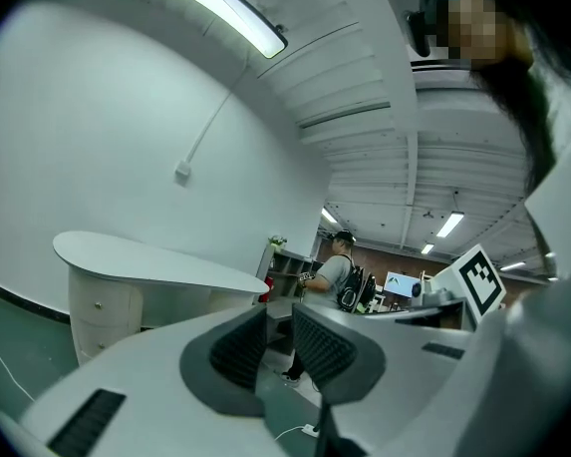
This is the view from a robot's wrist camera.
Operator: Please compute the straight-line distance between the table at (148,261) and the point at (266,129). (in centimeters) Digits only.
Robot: 149.4
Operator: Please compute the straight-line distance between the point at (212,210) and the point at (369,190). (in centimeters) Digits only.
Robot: 258.8
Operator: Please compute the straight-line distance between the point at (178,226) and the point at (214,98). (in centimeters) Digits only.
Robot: 106.4
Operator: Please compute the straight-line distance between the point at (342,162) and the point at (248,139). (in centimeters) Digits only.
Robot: 151.4
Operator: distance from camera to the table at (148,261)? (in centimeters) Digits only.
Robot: 54.0
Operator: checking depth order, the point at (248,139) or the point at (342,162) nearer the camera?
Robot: point at (248,139)
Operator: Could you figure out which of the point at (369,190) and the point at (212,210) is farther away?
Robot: point at (369,190)
